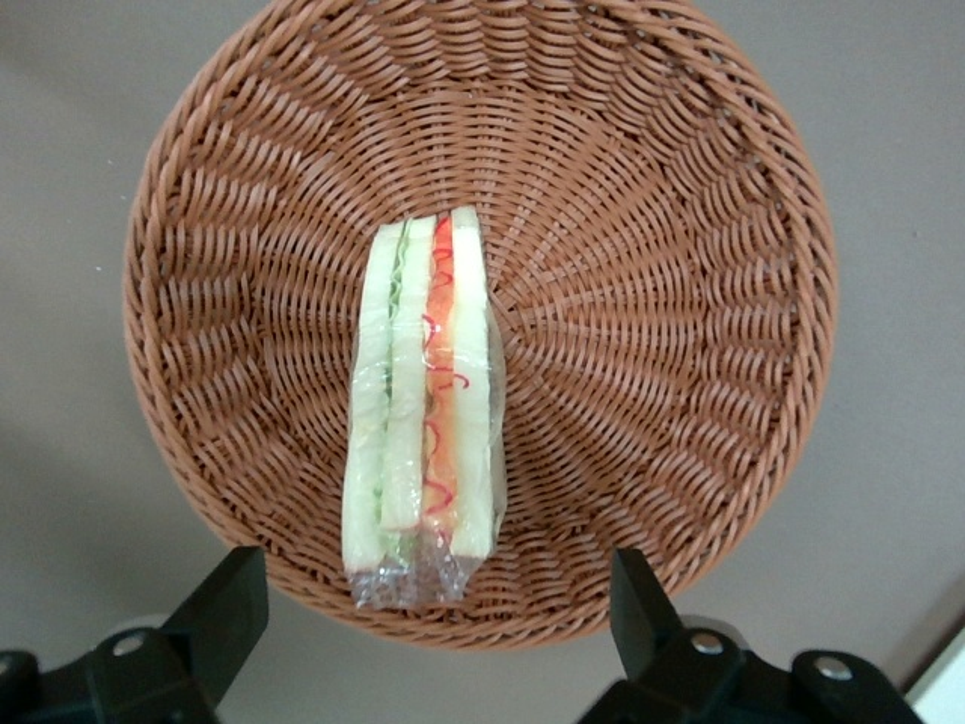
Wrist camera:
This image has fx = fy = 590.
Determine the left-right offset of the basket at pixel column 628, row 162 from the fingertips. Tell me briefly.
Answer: Maybe 7.6 cm to the right.
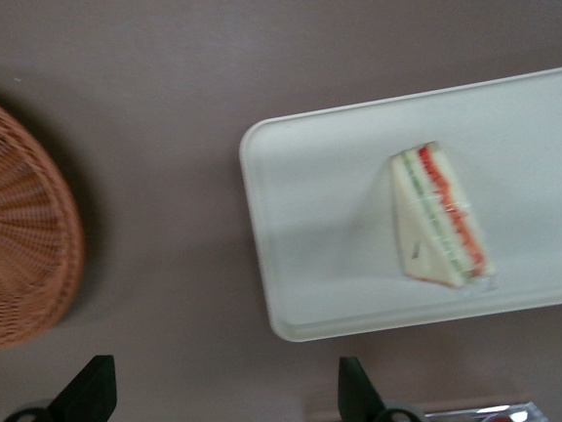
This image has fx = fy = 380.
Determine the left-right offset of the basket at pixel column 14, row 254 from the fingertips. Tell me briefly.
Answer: Maybe 26.2 cm to the left.
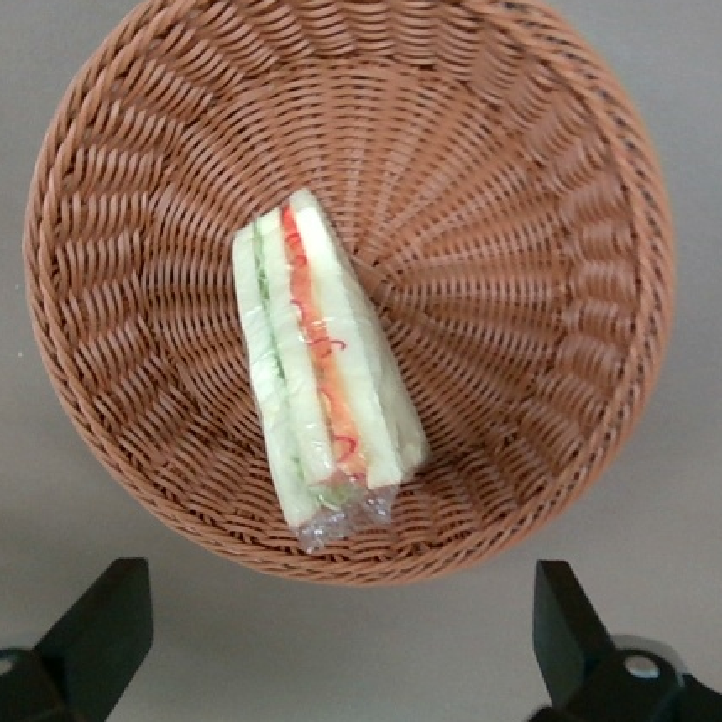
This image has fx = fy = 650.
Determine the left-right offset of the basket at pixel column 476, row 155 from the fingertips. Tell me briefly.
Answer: Maybe 5.1 cm to the right.
